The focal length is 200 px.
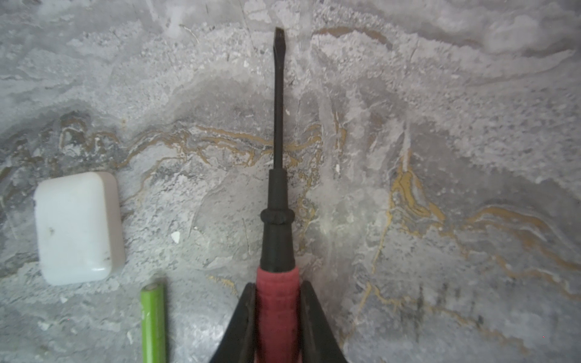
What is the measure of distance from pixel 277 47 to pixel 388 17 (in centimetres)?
5.7

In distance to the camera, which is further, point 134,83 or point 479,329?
point 134,83

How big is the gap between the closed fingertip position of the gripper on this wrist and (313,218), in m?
0.038

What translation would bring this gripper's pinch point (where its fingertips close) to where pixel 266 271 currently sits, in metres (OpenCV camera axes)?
(-0.003, -0.013, -0.008)

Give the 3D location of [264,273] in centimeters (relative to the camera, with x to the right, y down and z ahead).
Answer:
(-0.5, 3.8, 8.7)

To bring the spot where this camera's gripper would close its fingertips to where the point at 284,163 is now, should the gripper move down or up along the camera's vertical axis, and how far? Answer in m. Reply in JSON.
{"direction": "up", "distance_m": 0.057}

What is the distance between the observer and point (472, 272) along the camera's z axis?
0.095 metres

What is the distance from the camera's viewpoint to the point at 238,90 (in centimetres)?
10.8

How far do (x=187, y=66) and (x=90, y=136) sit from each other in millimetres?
68

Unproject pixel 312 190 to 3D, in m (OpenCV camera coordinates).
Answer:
(0.018, 0.006, 0.103)

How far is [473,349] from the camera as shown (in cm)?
9.4

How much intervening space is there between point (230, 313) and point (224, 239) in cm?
3.6

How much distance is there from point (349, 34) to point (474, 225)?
10.5 centimetres

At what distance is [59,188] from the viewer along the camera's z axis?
10.6 cm

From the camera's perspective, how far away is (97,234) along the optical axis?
0.104 m

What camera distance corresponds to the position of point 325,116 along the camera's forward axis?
0.103 metres

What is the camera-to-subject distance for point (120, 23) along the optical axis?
0.117m

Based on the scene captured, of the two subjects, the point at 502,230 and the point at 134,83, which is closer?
the point at 502,230

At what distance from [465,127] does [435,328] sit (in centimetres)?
9.0

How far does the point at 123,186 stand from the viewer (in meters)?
0.114

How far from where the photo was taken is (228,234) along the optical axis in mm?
107

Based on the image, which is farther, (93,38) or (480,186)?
(93,38)

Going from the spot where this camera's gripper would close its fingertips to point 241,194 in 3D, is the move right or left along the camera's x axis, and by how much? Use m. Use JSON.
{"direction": "left", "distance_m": 0.017}

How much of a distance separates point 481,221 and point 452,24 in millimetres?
89

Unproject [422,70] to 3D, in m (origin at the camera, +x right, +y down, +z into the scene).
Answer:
(0.072, -0.049, 0.099)
